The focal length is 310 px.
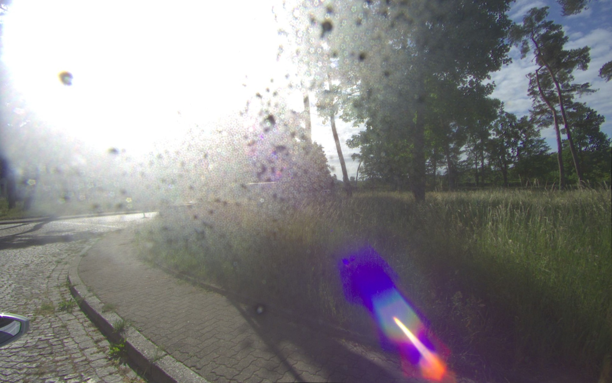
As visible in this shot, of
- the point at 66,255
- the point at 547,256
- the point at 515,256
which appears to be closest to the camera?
the point at 547,256

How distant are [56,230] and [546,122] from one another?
2222 inches

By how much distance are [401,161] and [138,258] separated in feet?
51.9

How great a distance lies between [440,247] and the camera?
3.54 m

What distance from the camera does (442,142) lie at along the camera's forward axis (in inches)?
690

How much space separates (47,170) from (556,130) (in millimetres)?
83133

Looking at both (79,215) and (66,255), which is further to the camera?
(79,215)

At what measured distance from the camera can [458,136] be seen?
1618 inches

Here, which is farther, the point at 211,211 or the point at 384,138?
the point at 384,138

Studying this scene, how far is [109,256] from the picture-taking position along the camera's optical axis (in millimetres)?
7457

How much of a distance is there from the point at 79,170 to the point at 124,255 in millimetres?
58018

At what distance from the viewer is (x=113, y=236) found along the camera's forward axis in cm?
1101

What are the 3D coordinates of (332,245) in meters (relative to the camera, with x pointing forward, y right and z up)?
(4.58, 0.38, -0.67)

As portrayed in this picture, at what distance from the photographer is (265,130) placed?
452 inches

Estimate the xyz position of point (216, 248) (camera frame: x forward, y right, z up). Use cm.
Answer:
(581, -167, -92)

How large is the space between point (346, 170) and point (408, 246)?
94.1 ft

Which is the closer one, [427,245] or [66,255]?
[427,245]

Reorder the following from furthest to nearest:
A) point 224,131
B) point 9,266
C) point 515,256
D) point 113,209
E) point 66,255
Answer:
point 113,209, point 224,131, point 66,255, point 9,266, point 515,256

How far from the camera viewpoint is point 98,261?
22.4ft

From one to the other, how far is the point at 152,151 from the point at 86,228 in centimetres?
3271

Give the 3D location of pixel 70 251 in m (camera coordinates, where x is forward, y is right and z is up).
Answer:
(8.76, -6.61, -1.47)

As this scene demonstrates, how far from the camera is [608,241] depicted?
2.90m

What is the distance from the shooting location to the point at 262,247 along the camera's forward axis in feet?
20.3
